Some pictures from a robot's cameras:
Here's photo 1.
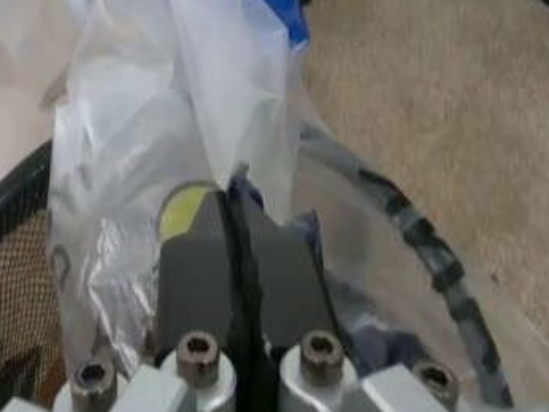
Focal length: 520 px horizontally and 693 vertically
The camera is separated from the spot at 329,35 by 66 cm.
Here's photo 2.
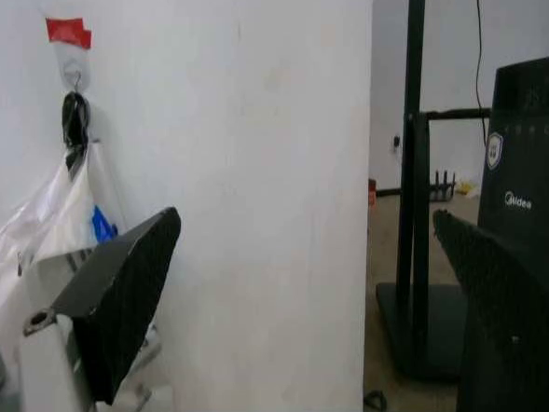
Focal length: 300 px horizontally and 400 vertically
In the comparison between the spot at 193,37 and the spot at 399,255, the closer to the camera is the spot at 193,37.
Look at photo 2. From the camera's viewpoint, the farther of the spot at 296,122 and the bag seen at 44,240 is the spot at 296,122.
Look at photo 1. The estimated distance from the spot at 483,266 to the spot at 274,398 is 50 cm.
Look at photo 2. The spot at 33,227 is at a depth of 44 cm.
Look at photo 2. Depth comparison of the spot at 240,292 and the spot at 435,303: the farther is the spot at 435,303.
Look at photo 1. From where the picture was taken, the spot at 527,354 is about 51 cm away.
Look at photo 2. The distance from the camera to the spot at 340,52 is 55 cm.
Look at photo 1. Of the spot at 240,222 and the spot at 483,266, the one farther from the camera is the spot at 483,266.
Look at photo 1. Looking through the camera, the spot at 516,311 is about 53 cm away.
